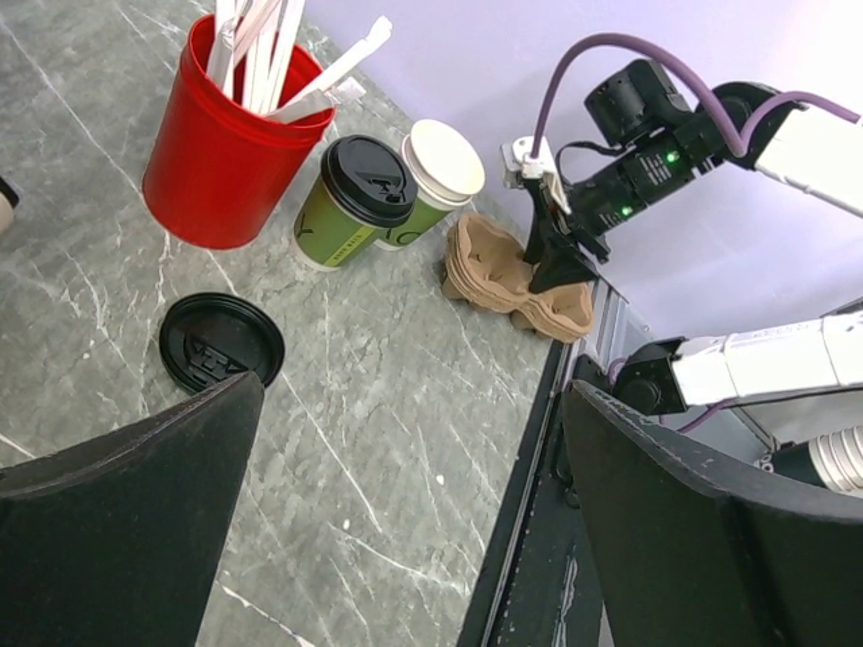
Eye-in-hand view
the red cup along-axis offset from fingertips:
25 centimetres
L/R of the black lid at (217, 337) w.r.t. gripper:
left
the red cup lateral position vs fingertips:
15 centimetres left
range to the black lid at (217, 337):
41 centimetres
